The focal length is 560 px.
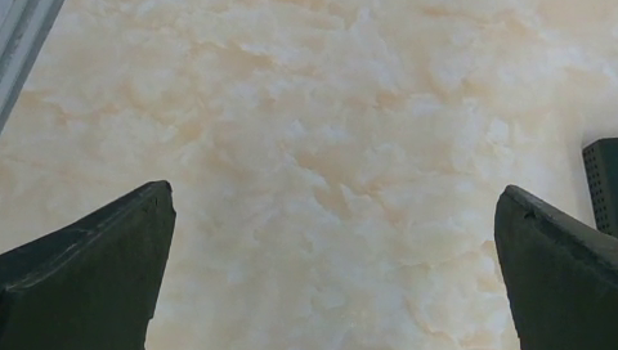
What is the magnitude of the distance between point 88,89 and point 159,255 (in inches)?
9.82

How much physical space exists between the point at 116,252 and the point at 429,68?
0.915 feet

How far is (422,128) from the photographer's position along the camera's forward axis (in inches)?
13.60

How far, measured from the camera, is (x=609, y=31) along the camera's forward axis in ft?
1.173

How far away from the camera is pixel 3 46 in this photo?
16.14 inches

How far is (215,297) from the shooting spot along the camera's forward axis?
0.326 meters

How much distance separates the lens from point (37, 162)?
13.67 inches

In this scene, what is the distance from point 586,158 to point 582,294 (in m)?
0.268

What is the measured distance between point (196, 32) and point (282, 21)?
5.8cm

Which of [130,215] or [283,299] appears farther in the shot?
[283,299]

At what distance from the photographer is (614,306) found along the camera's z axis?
8.4cm

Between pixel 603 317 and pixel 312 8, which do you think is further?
pixel 312 8

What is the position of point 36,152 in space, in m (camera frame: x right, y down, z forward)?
(-0.168, -0.014, 0.349)

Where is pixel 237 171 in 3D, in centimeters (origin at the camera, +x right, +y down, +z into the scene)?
(-4.3, -0.2, 34.2)

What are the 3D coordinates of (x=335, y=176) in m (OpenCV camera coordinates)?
(0.016, 0.001, 0.340)

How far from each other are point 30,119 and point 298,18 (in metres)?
0.182

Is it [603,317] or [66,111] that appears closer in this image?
[603,317]

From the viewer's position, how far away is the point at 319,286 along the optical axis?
1.068 feet

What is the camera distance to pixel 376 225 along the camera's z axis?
33.2cm

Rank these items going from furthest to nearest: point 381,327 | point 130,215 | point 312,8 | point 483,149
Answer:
point 312,8 > point 483,149 > point 381,327 > point 130,215

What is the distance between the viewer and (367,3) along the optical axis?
0.367 metres

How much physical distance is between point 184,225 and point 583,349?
26.8 centimetres

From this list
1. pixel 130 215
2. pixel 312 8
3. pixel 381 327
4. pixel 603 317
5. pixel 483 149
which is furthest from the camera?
pixel 312 8
